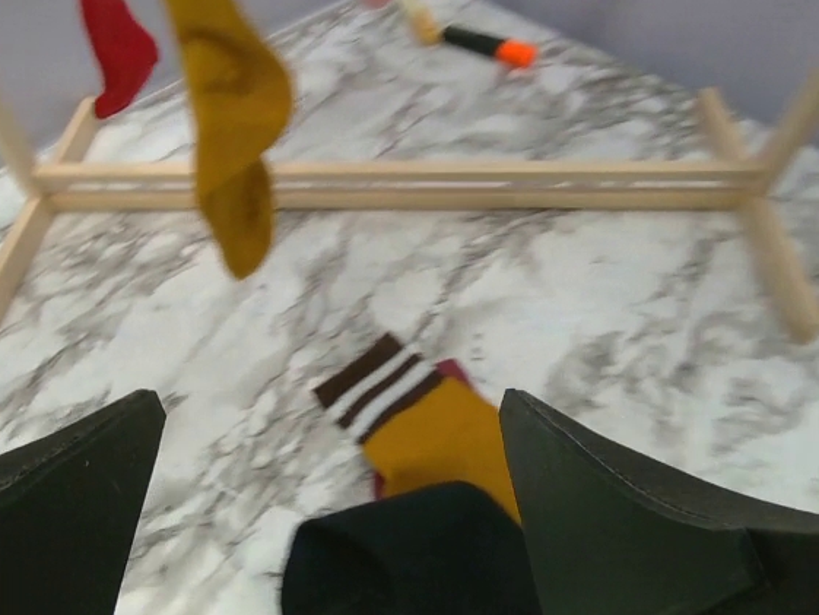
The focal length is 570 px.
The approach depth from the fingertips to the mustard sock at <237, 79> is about 14.5 cm.
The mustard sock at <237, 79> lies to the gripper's left.
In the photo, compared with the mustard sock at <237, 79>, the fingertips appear lower.
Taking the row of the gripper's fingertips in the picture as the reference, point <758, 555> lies below it.
